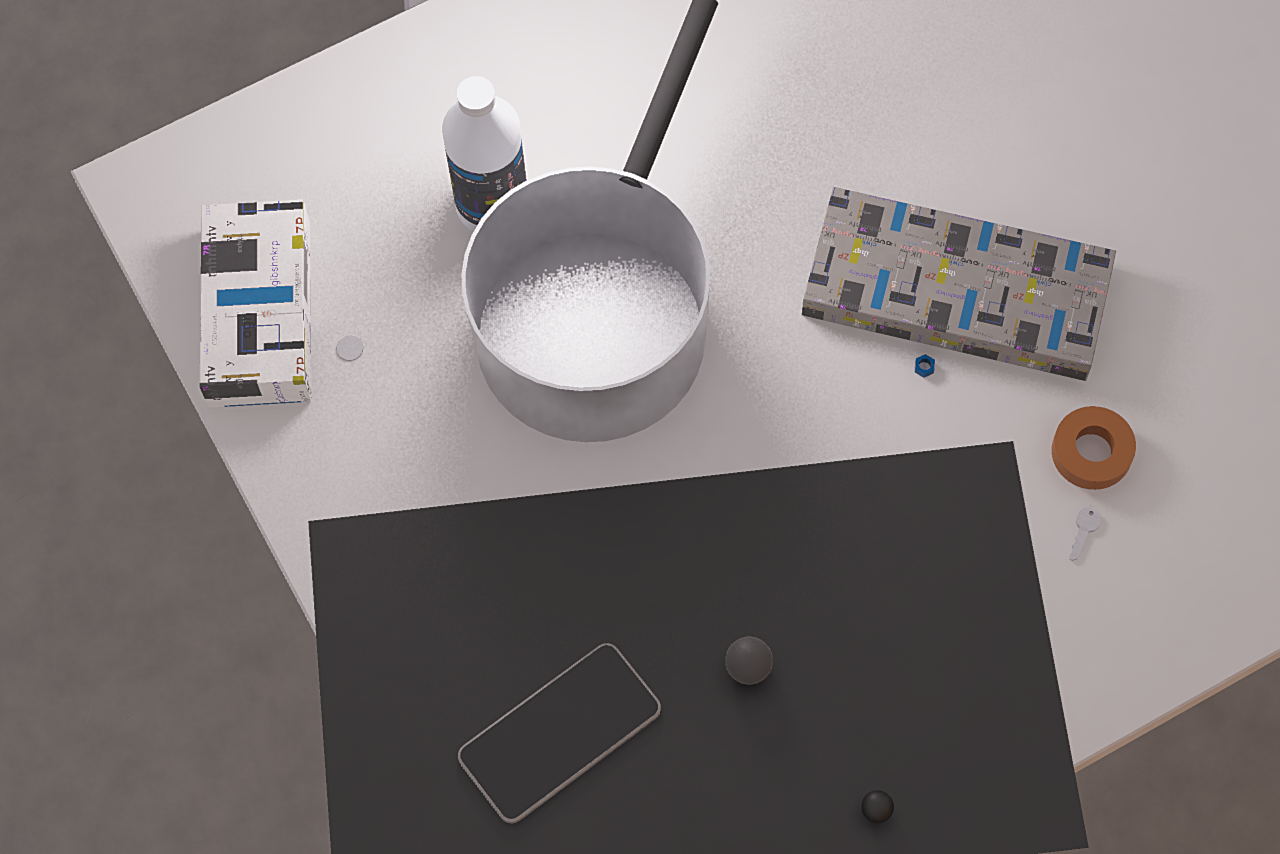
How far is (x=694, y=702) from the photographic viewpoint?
2.012 m

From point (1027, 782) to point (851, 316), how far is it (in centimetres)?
41.5

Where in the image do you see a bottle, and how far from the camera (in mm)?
[482,149], 2045 mm

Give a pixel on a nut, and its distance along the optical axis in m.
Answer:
(926, 360), 2.117 m

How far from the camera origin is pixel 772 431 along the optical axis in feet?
6.890

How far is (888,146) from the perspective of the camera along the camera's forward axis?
7.221 feet

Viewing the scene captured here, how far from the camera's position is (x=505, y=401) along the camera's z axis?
6.867ft

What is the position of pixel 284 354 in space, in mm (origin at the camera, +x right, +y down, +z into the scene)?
(-293, -60, 2086)

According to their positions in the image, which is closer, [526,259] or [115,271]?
[526,259]

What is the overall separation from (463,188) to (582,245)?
0.122 m

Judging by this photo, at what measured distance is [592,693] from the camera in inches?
79.02

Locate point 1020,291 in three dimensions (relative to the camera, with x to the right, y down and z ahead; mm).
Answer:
(318, -113, 2110)

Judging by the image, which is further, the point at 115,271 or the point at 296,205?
the point at 115,271

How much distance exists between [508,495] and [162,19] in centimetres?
148.9

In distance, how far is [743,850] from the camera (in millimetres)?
1965

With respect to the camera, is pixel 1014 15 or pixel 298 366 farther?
pixel 1014 15

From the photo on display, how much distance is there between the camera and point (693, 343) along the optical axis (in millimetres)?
2032

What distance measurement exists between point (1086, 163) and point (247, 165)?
2.393 feet

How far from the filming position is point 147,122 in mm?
3284
